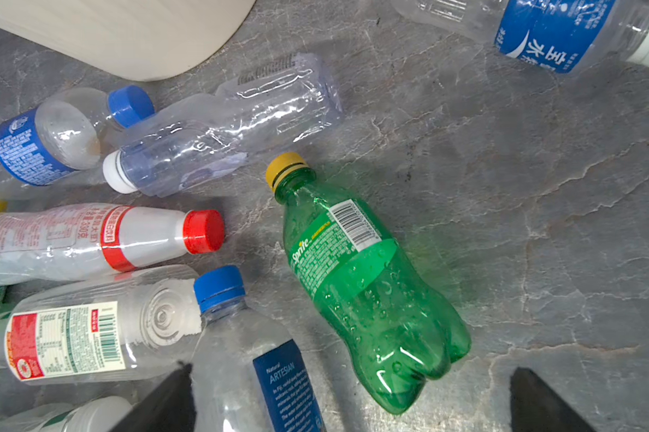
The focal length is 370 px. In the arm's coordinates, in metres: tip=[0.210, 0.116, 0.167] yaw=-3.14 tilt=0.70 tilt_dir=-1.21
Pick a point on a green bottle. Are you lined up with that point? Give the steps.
Green bottle: pixel (365, 285)
Going straight down, the gripper lands at: (401, 324)
Gap right in the picture ≈ -0.019 m
Gap up in the picture ≈ 0.017 m
Picture right, in the arm's axes = (cos(yaw), sin(yaw)) = (cos(-3.14), sin(-3.14)) = (-1.000, -0.002)
Picture up, in the arm's axes = (-sin(yaw), cos(yaw)) = (0.002, -1.000)
Move = gap right * picture right + gap up * picture up = -0.019 * (-1.000, -0.002) + 0.017 * (0.002, -1.000) = (0.019, -0.017) m
Target = tip + move = (0.210, 0.116) + (0.019, -0.017) = (0.229, 0.099) m
Distance to move = sqrt(0.019^2 + (-0.017)^2) = 0.025 m
Lined up (within 0.02 m)? 0.025 >= 0.02, so no
